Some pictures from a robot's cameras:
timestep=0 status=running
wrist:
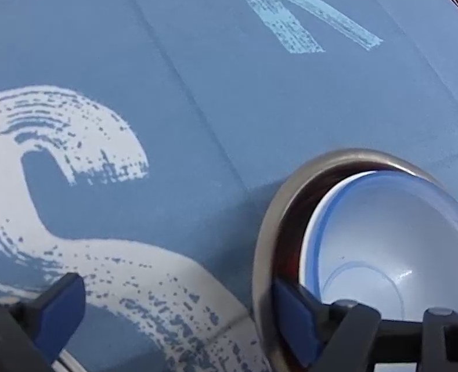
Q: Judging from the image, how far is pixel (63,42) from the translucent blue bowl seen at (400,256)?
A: 221 millimetres.
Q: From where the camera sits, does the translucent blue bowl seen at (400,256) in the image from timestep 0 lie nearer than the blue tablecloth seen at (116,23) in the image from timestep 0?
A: Yes.
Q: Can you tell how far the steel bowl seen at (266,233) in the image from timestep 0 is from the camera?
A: 161 millimetres.
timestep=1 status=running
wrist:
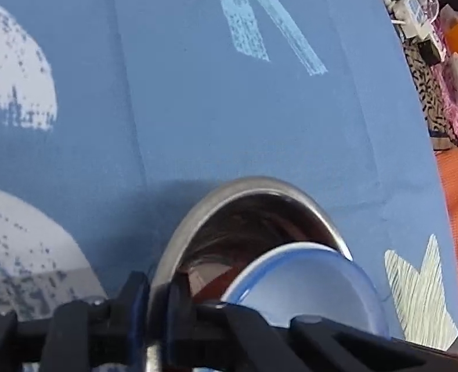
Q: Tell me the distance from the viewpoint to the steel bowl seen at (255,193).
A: 182 millimetres.
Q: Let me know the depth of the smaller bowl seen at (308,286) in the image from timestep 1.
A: 180 millimetres.
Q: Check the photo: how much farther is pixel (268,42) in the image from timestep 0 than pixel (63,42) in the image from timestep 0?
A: 63 millimetres.
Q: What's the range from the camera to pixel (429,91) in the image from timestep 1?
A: 893 millimetres.
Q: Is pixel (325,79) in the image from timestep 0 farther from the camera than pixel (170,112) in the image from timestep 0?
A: Yes.
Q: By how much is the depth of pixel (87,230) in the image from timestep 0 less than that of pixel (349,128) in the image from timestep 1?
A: 187 millimetres.
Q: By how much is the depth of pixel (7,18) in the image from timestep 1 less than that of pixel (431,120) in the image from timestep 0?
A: 153 millimetres.
